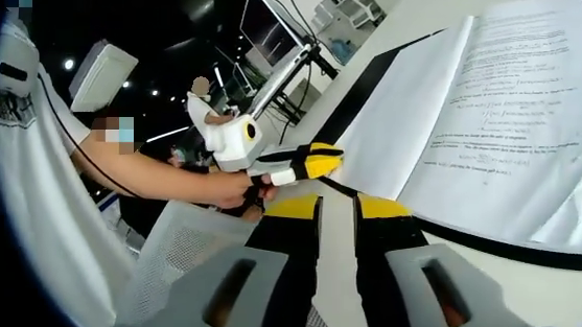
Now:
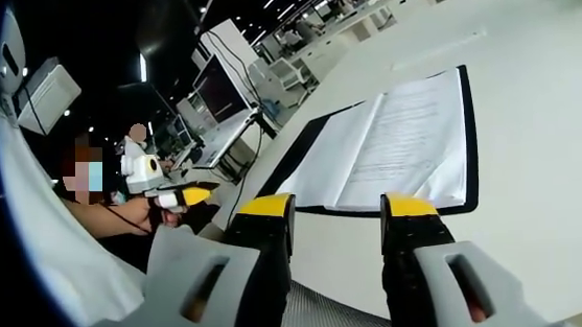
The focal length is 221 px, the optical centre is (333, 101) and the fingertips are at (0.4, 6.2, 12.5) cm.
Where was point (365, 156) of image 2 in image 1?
[453, 115]
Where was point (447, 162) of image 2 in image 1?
out of view
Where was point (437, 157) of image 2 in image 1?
out of view
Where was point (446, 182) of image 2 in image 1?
out of view
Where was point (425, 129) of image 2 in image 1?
[558, 74]
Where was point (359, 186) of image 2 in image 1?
[442, 176]
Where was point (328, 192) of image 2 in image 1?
[386, 175]
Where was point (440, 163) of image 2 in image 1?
out of view
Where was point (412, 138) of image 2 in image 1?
[536, 90]
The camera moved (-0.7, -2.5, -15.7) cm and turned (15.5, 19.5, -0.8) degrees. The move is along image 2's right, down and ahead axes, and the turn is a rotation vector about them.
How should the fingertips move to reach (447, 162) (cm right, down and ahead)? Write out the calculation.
Match in image 1: out of view, so can't triangulate
Depth by eye ≈ 23.5 cm
Right of the camera ≈ 13.9 cm
Down from the camera ≈ 7.4 cm
Offset = (right, down, depth) - fingertips = (13.9, 7.4, 23.5) - (0.4, 6.2, 12.5) = (13.5, 1.2, 11.0) cm
If I closed now, would that point be between the fingertips? no
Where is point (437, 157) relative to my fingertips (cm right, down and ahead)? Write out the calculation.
Match in image 1: out of view, so can't triangulate
Depth by eye ≈ 25.4 cm
Right of the camera ≈ 13.3 cm
Down from the camera ≈ 7.2 cm
Offset = (right, down, depth) - fingertips = (13.3, 7.2, 25.4) - (0.4, 6.2, 12.5) = (12.9, 1.0, 12.9) cm
If I closed now, would that point be between the fingertips? no
